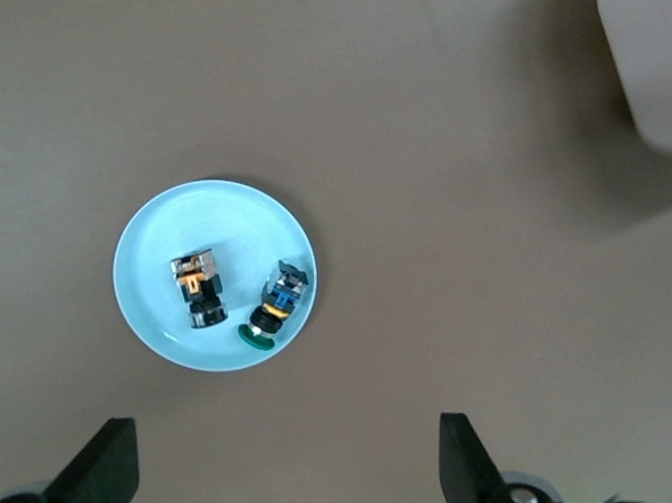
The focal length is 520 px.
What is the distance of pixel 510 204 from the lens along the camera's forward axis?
49.6 cm

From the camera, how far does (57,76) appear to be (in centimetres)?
42.7

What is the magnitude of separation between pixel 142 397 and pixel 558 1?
542mm

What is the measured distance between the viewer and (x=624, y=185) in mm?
501

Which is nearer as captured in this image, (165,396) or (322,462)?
(165,396)

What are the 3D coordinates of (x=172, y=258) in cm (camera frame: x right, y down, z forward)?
(-15.3, 0.7, 47.9)

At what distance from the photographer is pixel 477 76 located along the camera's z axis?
460 mm

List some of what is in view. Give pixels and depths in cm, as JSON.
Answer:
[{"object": "switch", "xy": [199, 287], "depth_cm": 45.1}, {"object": "plate", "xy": [147, 294], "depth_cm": 48.6}]

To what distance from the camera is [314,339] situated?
20.26 inches

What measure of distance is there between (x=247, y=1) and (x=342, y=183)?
0.177 metres

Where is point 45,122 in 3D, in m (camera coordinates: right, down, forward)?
(-0.254, -0.113, 0.436)

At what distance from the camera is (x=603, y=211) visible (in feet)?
1.660

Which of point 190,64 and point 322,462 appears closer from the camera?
point 190,64

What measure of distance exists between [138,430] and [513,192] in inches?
17.46

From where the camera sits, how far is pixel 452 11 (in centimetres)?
44.3

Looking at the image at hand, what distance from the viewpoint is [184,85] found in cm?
43.9

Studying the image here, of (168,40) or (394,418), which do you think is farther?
(394,418)

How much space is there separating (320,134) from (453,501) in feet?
1.216
